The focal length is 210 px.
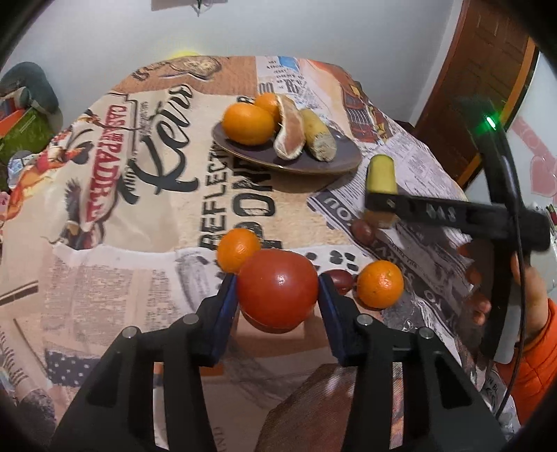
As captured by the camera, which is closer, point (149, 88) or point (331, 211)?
point (331, 211)

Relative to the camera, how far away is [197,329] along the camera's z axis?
7.2 centimetres

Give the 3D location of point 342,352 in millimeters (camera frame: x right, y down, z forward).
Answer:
(23, 47, 66)

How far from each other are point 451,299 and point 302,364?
0.575 feet

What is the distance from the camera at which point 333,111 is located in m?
0.360

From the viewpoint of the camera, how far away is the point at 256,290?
0.342ft

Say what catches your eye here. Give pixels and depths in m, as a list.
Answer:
- peeled pomelo wedge [291,130]: 0.224 m
- dark plate [334,156]: 0.257 m
- newspaper-print tablecloth [139,243]: 0.156 m
- red tomato [277,287]: 0.102 m

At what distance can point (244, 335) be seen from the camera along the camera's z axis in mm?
125

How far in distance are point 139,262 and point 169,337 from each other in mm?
112

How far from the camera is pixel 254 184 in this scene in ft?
0.700

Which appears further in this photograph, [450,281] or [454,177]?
[454,177]

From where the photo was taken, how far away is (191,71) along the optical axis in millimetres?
350

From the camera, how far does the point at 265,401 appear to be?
95 millimetres

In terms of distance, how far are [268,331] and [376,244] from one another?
128 mm

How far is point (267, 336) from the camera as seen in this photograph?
126mm

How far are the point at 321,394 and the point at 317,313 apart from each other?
0.060 m

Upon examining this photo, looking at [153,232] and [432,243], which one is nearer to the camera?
[153,232]

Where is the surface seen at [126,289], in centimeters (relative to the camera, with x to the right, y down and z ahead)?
(-11.6, 5.0, 12.7)
